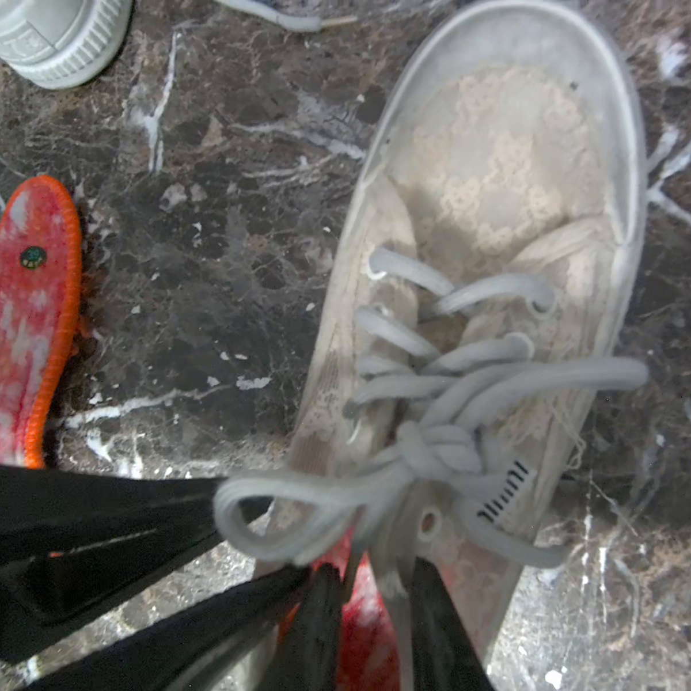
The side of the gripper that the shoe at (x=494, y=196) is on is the right.
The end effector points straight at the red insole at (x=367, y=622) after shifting zero centimetres left and two centimetres down.
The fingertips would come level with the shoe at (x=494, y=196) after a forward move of seven centimetres.
